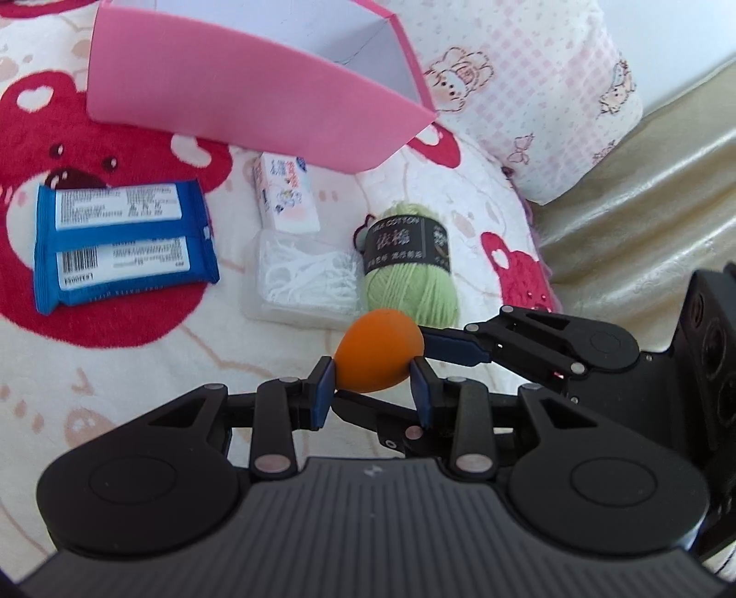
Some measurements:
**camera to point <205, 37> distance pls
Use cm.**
15.5 centimeters.

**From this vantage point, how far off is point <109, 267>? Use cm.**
16.0 centimeters.

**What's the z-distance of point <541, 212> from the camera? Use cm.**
85.0 centimeters.

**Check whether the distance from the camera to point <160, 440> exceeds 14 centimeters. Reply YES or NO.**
NO.

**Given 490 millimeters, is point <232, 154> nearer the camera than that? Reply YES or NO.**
YES.

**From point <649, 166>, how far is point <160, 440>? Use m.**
0.993 meters.

